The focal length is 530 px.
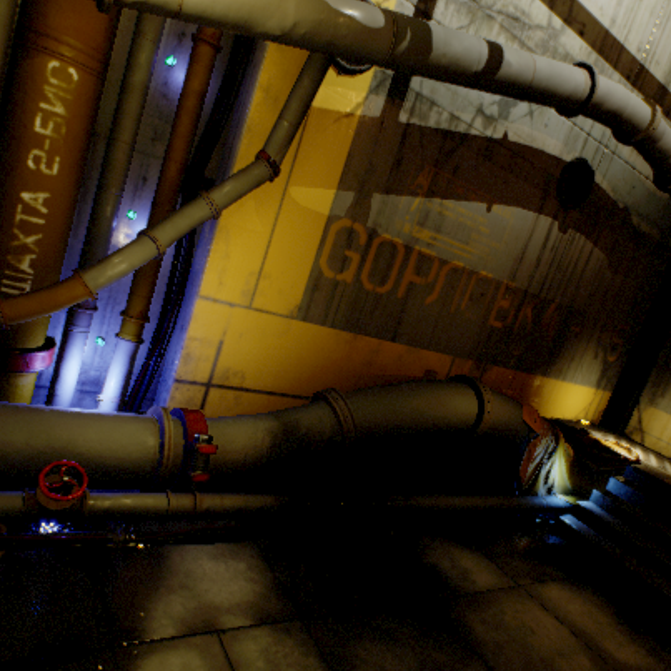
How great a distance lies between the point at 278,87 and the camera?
6019 millimetres

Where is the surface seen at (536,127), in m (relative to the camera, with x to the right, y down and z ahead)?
(3.05, -3.13, 8.02)

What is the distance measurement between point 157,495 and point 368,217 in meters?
4.25

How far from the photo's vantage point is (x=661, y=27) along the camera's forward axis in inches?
342

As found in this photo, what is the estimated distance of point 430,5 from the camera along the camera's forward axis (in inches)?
260

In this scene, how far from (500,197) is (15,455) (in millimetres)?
7020

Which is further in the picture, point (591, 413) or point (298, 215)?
point (591, 413)

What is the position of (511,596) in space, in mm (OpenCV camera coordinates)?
(1985, 2931, 5802)

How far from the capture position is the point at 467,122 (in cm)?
738

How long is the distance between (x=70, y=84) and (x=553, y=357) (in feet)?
28.4

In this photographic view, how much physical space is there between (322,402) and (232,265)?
1.96 m

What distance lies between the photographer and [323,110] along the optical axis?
20.8ft

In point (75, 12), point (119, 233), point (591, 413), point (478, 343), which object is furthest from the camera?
point (591, 413)

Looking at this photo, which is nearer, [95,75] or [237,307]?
[95,75]

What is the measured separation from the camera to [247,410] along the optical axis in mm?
7067

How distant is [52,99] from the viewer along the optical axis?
4.85 m

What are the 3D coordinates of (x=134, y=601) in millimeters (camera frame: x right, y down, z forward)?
(-1537, 2043, 4082)

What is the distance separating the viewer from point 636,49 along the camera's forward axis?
8.55 m

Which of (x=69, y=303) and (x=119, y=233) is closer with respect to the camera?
(x=69, y=303)

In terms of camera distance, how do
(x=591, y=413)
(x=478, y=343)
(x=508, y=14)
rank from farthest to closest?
(x=591, y=413) → (x=478, y=343) → (x=508, y=14)

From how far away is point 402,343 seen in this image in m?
8.03

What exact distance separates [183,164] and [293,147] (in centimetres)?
128

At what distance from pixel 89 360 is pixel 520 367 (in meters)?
7.04
